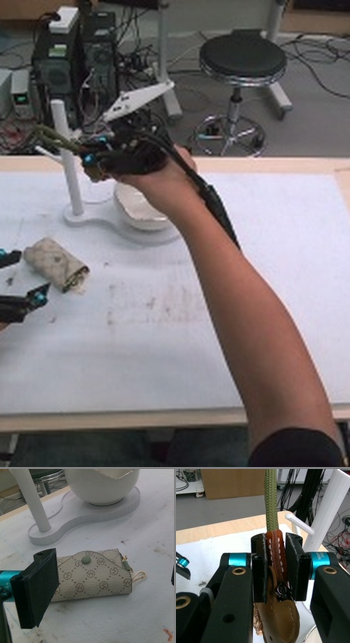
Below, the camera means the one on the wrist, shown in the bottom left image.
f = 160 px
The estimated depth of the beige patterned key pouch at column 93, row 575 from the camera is 16.4 cm.
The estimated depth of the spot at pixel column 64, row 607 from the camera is 17.6 cm.
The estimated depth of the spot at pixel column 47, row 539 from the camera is 25.8 cm.
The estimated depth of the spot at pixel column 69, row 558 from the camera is 18.1 cm.
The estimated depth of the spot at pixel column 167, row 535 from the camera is 23.1 cm.
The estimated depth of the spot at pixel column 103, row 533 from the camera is 26.0 cm.
